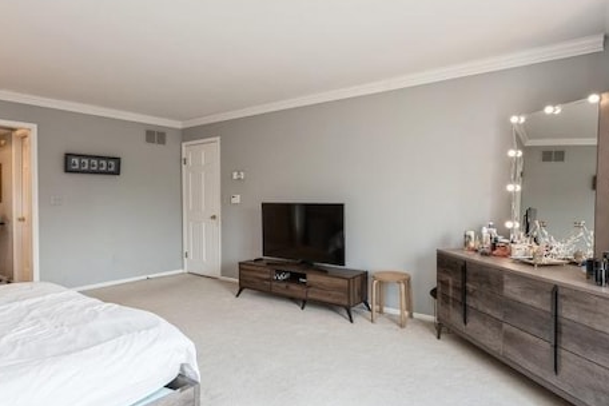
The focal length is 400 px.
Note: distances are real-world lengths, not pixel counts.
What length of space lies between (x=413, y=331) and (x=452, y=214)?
3.87 ft

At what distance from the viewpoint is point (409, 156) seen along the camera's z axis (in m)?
4.20

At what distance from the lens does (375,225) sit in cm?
444

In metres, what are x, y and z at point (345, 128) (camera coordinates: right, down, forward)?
(0.45, -0.86, 4.62)

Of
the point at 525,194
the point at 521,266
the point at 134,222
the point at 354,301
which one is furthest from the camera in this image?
the point at 134,222

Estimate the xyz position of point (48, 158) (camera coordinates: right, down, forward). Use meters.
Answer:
(-3.21, -0.56, 4.74)

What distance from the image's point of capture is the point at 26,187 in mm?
4927

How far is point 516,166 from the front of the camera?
11.7ft

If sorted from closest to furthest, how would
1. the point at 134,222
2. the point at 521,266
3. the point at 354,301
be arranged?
1. the point at 521,266
2. the point at 354,301
3. the point at 134,222

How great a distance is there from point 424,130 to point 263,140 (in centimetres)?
214

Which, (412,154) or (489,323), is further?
(412,154)

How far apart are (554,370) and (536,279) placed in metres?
0.52

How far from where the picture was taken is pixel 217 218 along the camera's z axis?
5.85m

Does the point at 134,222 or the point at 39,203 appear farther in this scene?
the point at 134,222

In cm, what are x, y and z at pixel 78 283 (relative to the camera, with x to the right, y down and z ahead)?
(-299, 106, 500)

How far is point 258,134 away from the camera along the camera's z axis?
5377 mm

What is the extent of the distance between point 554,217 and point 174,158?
16.6ft

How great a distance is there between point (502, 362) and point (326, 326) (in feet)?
4.94

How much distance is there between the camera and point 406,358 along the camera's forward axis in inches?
125

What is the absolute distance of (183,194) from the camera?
626 centimetres

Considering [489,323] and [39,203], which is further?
[39,203]

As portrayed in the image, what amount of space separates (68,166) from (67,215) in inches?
25.2

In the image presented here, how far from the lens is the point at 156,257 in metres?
5.95
